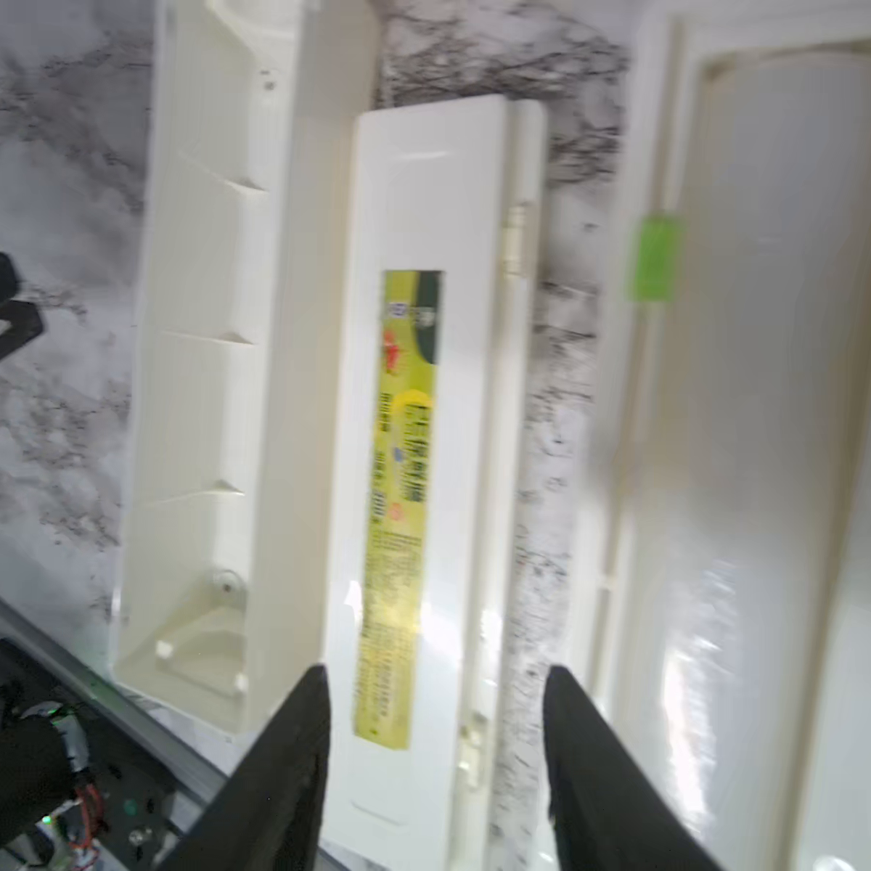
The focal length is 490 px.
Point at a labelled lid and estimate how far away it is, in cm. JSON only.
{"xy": [416, 421], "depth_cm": 22.2}
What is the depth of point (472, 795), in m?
0.22
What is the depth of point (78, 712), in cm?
34.1
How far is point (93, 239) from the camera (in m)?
0.35
